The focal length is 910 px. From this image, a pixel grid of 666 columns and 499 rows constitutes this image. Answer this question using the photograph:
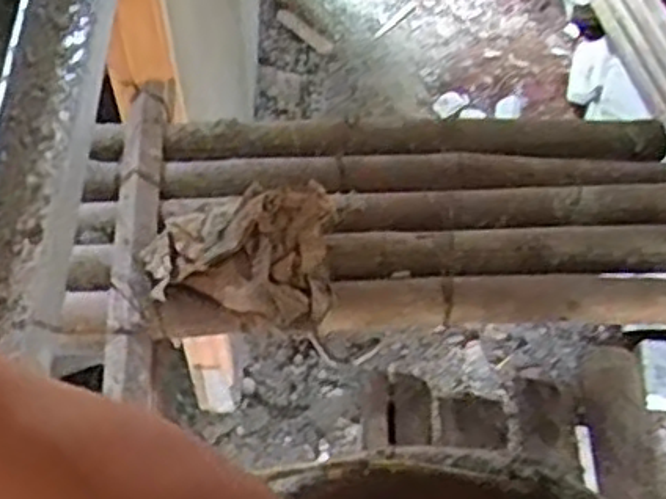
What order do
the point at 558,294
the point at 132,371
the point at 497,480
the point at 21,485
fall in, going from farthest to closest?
the point at 558,294, the point at 132,371, the point at 497,480, the point at 21,485

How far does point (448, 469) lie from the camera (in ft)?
1.663

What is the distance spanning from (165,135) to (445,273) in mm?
351

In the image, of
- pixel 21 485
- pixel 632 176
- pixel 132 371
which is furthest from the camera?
pixel 632 176

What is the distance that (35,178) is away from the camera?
0.715 m

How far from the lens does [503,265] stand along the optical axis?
934 mm

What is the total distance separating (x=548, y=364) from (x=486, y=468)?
226.5 centimetres

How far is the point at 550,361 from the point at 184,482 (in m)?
2.479

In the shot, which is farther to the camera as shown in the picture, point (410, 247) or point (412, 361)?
point (412, 361)

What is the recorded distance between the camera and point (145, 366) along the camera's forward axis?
2.725ft

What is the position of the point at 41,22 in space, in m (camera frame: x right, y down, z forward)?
(-0.257, -0.201, 0.817)

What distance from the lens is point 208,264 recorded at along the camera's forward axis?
879 mm

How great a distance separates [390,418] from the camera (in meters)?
0.757

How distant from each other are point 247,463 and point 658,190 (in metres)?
1.815

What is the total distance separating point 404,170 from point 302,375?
5.371ft

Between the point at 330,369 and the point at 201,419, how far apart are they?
38.2 centimetres

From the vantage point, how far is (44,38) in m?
0.811

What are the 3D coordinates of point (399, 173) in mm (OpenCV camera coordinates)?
(76, -87, 1033)

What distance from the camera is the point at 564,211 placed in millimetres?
953

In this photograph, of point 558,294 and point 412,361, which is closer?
point 558,294

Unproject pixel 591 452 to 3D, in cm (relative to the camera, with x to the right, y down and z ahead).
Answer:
(21.4, 16.8, 74.6)

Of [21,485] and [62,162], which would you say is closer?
[21,485]

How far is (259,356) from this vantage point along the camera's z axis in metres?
2.596
